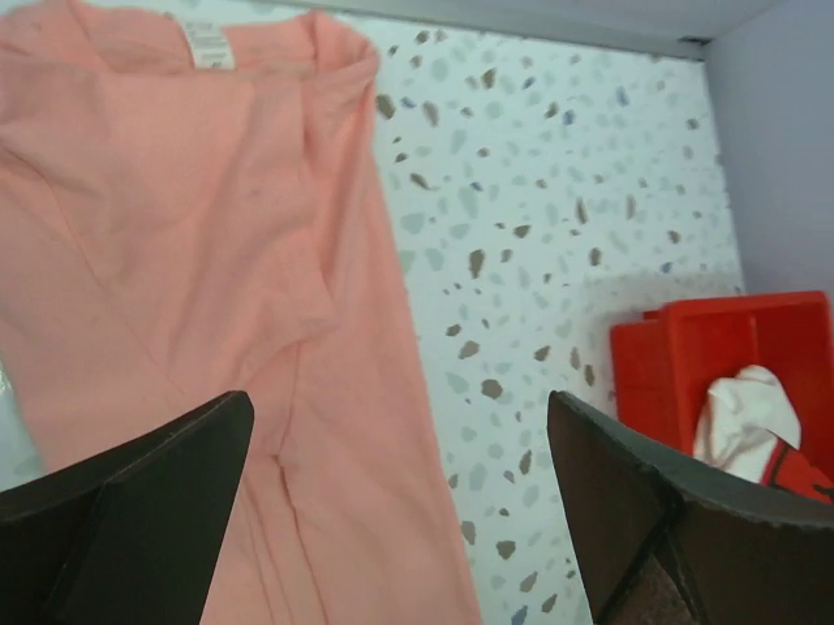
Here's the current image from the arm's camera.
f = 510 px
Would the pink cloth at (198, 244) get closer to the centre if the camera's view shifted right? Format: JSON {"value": "no"}
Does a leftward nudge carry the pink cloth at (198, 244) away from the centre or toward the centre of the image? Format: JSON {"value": "away from the centre"}
